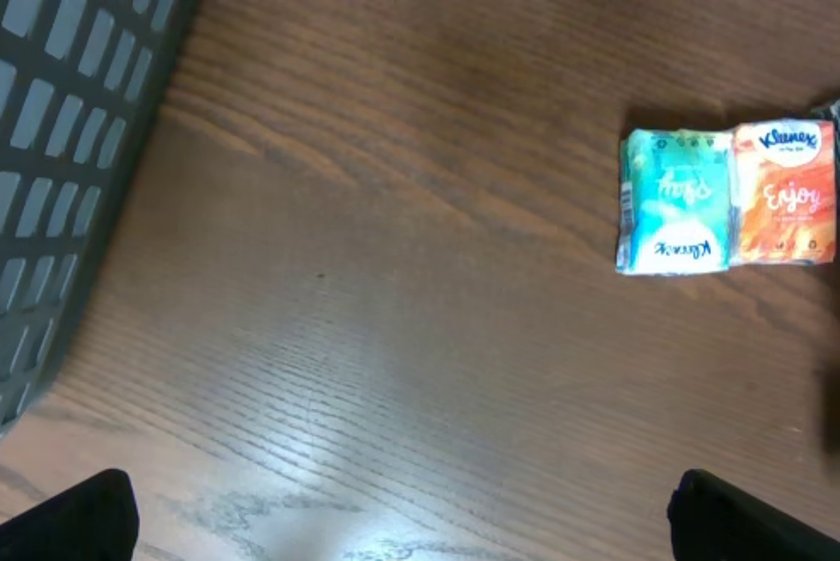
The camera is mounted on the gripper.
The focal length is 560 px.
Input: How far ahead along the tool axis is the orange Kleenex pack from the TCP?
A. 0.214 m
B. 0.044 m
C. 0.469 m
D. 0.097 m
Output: A
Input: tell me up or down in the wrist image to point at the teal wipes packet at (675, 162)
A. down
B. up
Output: B
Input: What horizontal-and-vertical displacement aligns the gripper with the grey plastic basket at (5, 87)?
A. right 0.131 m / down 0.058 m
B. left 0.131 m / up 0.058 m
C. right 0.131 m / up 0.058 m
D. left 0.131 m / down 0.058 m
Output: B
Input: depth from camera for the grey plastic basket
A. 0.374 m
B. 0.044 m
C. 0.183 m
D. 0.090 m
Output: C
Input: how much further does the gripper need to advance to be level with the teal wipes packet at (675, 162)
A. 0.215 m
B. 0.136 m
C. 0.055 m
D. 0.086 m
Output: A
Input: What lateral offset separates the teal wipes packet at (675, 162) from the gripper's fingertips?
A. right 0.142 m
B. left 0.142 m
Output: A
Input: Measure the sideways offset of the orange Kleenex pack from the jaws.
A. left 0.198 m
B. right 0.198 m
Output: B
